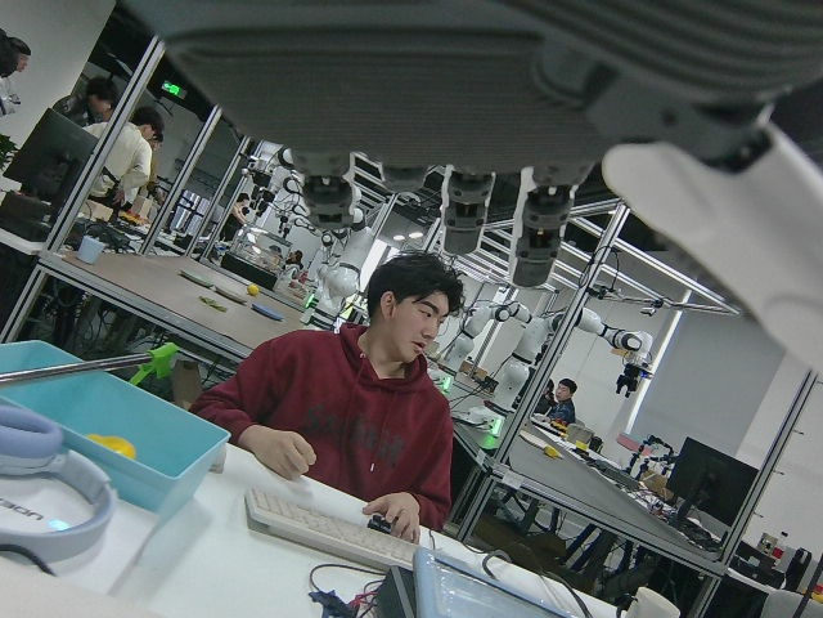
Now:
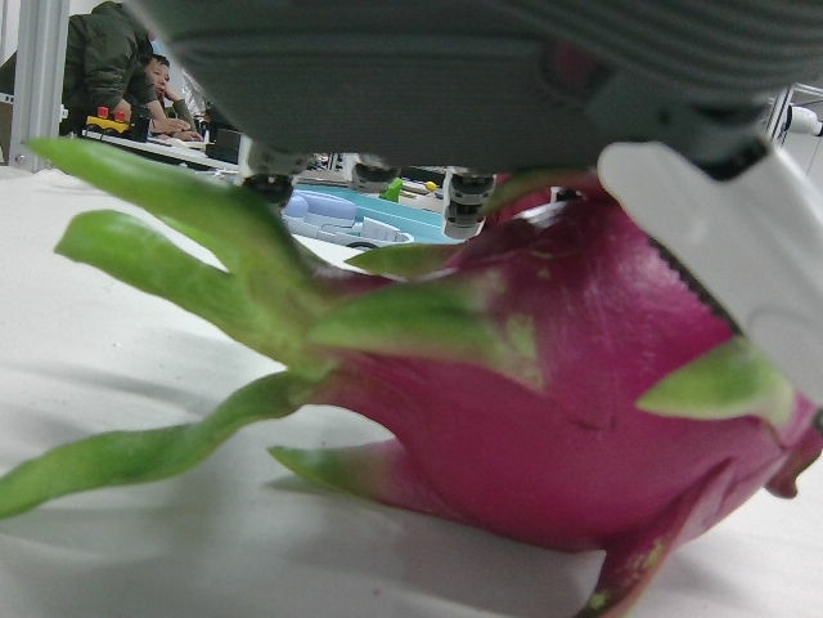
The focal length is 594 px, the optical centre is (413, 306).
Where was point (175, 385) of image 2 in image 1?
out of view
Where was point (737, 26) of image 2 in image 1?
on the gripper
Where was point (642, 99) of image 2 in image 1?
on the gripper
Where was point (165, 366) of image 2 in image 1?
out of view
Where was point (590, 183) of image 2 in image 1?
out of view
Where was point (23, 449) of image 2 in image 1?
out of view
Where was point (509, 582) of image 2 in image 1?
out of view
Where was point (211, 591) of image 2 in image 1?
out of view
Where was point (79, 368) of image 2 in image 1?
out of view
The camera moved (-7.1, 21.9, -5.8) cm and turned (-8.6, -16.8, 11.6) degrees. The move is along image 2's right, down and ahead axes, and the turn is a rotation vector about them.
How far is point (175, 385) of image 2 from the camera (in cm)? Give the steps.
In image 1: out of view, so can't triangulate
Estimated depth ≈ 22.6 cm
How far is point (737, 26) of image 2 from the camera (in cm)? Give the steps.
In image 1: it moves with the camera, so can't triangulate
Estimated depth ≈ 6.5 cm
